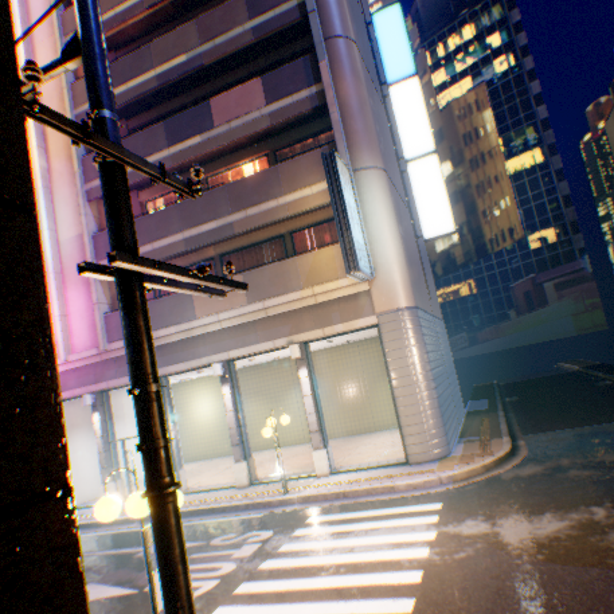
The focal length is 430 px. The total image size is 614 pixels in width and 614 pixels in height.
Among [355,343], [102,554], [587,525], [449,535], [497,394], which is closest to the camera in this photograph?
[587,525]

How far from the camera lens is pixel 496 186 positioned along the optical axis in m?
34.7

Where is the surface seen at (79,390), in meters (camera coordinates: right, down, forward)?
(-8.59, 3.22, 17.21)

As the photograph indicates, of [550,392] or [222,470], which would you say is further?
[550,392]

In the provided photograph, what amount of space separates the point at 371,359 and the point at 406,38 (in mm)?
14005

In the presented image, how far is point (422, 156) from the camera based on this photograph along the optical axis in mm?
17578

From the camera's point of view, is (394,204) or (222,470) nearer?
(394,204)

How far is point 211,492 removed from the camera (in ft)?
47.7

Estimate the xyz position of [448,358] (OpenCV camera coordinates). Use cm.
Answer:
(628, 227, 1844)

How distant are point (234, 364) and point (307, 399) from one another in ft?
10.5

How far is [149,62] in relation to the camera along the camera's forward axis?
55.2ft

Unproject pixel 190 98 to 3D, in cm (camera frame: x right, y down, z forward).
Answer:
(-449, -815, 1772)

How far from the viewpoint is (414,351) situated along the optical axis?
1242 centimetres

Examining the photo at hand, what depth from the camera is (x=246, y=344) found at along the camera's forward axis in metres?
14.5

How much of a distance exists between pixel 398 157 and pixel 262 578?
52.4ft

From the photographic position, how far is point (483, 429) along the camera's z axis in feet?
48.5

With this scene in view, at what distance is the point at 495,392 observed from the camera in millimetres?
24802

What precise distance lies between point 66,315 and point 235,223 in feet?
26.6

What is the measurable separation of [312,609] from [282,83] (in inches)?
568

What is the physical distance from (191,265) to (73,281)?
15.4ft

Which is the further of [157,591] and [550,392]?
[550,392]

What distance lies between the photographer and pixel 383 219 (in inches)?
517

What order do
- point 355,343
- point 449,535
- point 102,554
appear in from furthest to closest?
point 355,343
point 102,554
point 449,535
